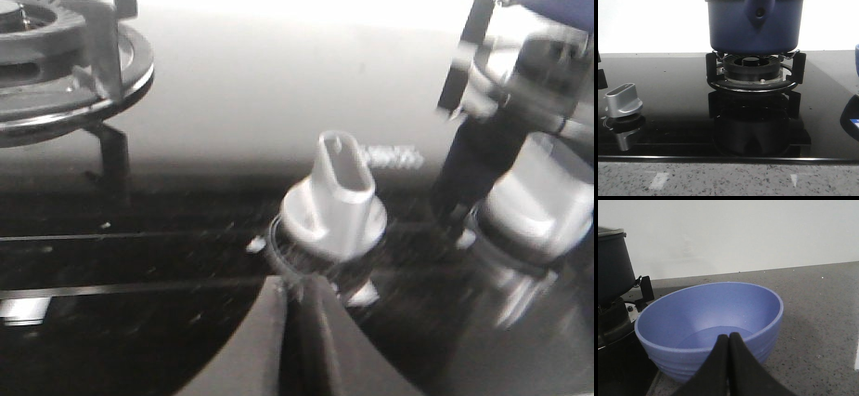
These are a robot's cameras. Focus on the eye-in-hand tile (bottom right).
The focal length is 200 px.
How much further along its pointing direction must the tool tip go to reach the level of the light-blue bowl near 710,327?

14.8 cm in the pointing direction.

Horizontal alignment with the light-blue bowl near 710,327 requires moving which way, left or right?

Left, judging by the image.

